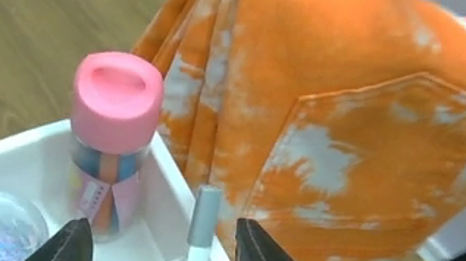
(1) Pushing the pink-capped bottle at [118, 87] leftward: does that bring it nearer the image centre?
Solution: No.
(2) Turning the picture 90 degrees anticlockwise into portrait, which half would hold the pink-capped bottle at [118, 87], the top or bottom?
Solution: Bottom.
